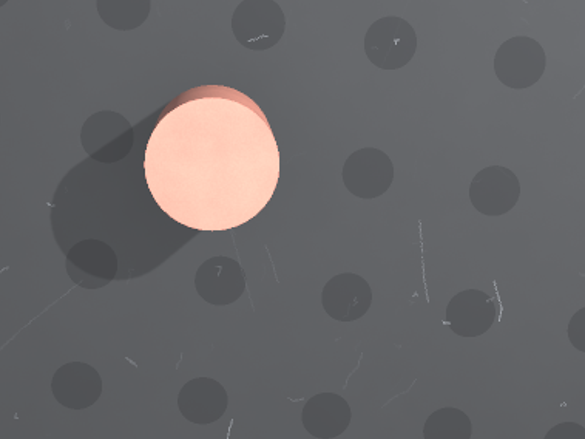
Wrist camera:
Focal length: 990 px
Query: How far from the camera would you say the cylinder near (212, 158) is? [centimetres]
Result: Approximately 39.4 cm
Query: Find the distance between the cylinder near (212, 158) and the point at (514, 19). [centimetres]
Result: Approximately 15.3 cm
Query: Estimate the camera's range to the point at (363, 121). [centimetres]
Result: Approximately 44.5 cm
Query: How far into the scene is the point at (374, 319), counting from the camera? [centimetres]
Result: Approximately 46.8 cm
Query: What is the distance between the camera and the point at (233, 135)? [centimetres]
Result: Approximately 39.3 cm
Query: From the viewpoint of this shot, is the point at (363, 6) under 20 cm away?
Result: No
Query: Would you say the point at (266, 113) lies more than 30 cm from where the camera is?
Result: Yes
